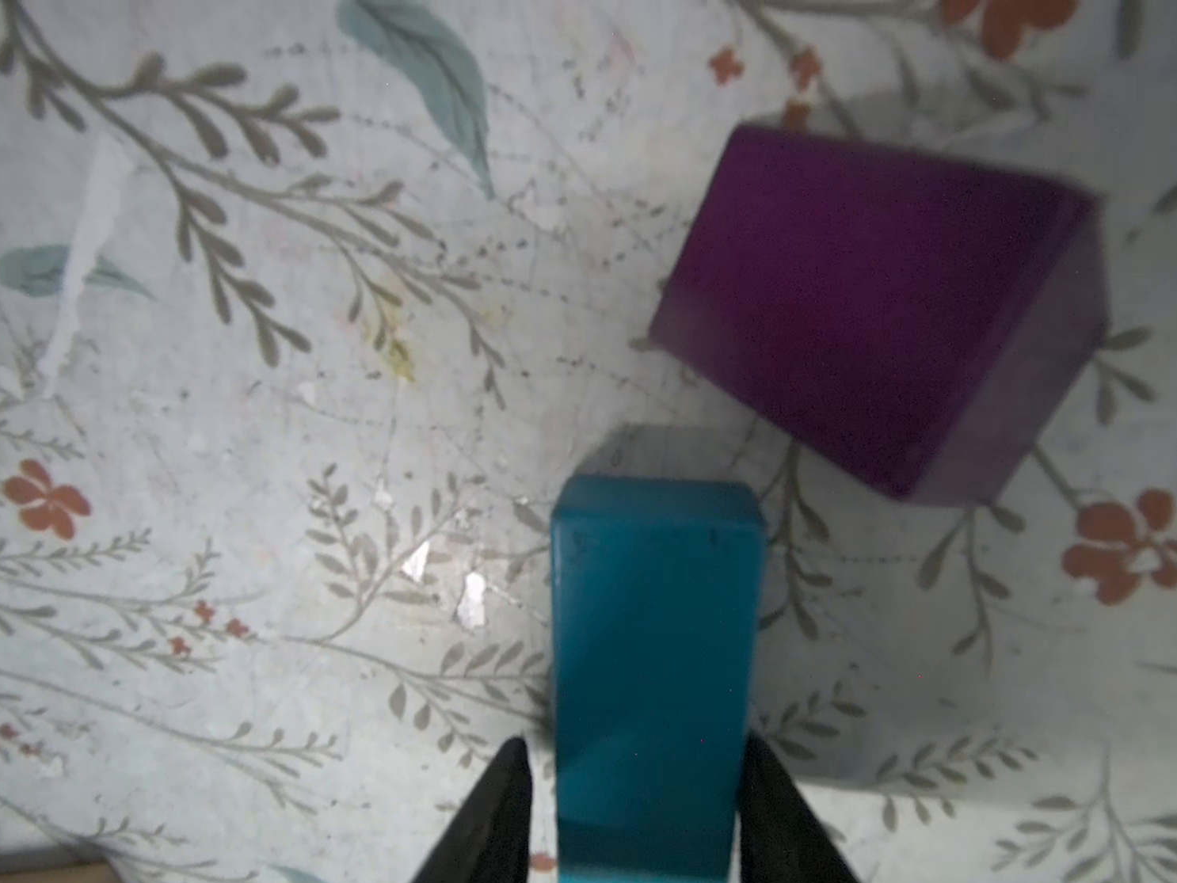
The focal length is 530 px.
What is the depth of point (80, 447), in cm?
9.0
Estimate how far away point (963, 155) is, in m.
0.069
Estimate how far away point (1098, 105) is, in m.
0.067
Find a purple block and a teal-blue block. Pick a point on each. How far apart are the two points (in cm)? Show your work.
Purple block: pixel (887, 294), depth ≈ 5.3 cm
Teal-blue block: pixel (655, 546), depth ≈ 7.1 cm
Offset in the image plane ≈ 3.5 cm
Depth offset = 7.1 − 5.3 = 1.8 cm
Distance = √(offset in the image plane² + depth offset²) = √(3.5² + 1.8²) = 3.9 cm
